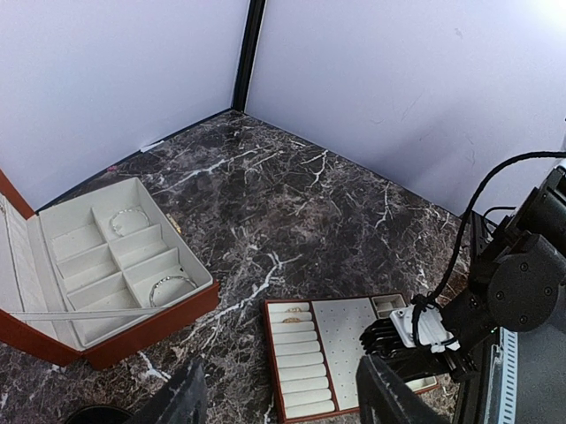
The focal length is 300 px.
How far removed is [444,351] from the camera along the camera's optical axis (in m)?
0.235

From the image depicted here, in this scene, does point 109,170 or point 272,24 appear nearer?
point 109,170

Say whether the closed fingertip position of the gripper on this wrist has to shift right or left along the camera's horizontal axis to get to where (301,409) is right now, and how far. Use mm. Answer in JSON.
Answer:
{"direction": "right", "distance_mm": 25}

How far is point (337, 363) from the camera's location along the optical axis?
0.321 m

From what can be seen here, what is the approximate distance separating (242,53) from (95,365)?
805 mm

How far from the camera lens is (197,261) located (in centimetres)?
34.8

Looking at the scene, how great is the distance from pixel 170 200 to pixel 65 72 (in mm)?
288

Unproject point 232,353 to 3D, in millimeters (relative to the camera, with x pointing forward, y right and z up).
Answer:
(331, -51, -165)

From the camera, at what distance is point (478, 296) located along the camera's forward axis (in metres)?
0.235

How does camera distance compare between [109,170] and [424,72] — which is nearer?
[109,170]

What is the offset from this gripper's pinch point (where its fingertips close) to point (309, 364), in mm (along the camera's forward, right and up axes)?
(225, 36, -119)

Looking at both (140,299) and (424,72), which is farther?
(424,72)

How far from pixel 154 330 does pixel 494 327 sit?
352mm

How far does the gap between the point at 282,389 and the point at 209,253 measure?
22.2 centimetres

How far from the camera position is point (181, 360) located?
1.015ft

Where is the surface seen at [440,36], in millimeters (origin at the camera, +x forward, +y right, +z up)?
(528, 369, 395)

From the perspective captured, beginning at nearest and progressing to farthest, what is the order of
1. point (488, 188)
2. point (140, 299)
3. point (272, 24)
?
point (140, 299), point (488, 188), point (272, 24)

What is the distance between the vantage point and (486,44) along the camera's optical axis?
48.0 centimetres

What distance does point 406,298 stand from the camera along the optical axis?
1.454 feet

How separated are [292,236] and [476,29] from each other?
0.600 m

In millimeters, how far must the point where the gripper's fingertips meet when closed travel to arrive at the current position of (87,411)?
209

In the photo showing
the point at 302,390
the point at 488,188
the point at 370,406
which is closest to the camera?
the point at 370,406

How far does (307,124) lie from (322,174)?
9.40 inches

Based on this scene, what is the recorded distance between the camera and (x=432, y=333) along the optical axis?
0.739ft

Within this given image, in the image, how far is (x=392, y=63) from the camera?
0.621 meters

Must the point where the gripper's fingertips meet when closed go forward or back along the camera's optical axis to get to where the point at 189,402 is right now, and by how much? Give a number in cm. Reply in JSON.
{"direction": "back", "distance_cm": 2.7}

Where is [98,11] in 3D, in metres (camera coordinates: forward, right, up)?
(0.357, -0.286, 0.326)
